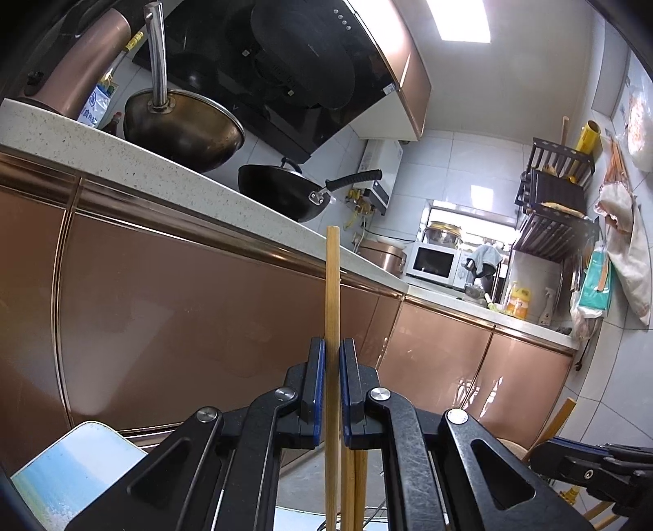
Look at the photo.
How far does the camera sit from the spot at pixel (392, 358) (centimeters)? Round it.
~109 centimeters.

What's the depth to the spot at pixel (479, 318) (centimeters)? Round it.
~91 centimeters.

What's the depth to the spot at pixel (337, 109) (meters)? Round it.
~0.79 meters.

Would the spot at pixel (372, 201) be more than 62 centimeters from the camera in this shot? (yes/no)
Yes.

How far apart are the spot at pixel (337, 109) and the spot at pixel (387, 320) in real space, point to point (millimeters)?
~862 millimeters.

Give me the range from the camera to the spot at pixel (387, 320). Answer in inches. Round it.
~40 inches.

